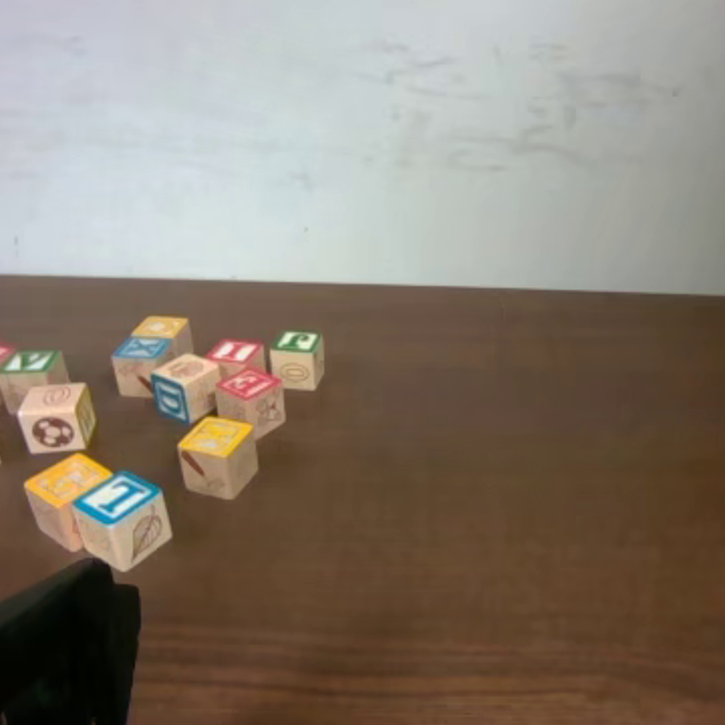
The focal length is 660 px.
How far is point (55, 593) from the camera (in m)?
0.077
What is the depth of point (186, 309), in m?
0.563
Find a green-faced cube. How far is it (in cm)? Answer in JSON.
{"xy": [297, 353], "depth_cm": 44.3}
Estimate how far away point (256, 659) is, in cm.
27.3
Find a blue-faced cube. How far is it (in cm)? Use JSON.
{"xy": [121, 520], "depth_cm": 29.9}
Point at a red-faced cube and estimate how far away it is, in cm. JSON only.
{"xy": [248, 393], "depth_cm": 39.5}
